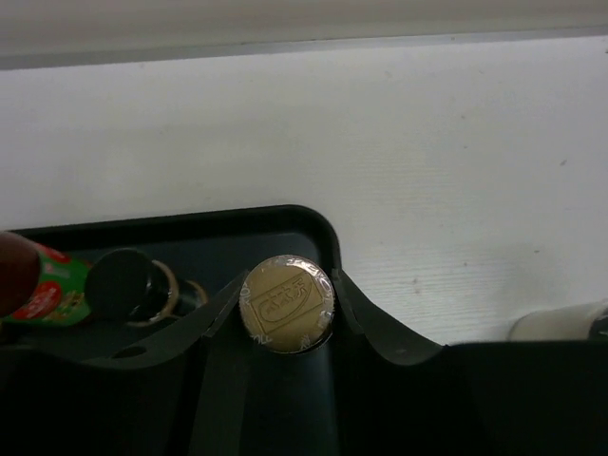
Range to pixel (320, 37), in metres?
0.383 m from the camera.

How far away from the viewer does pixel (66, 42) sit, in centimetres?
I'd say 39.1 cm.

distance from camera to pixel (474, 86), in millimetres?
Roughly 357 mm from the viewpoint.

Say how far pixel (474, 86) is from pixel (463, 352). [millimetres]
The distance is about 385 mm.

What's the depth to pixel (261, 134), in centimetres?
Roughly 34.8 cm from the viewpoint.

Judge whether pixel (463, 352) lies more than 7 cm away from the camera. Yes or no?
no

